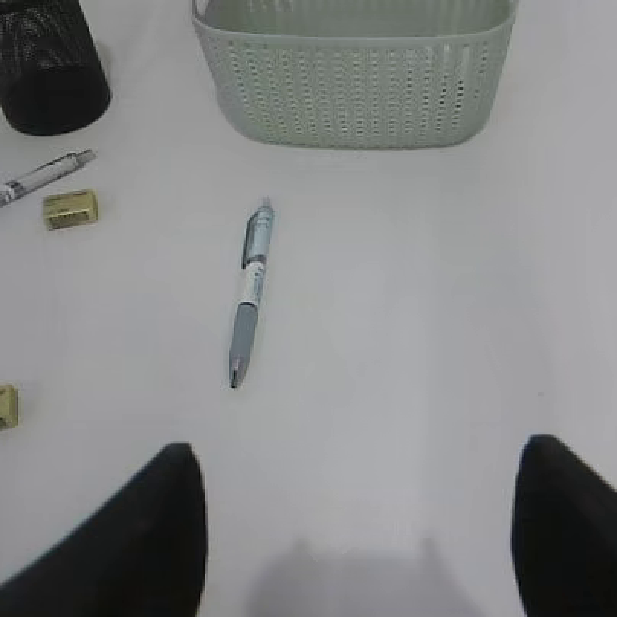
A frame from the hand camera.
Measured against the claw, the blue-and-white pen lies left.
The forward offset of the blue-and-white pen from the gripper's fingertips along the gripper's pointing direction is 304 mm.
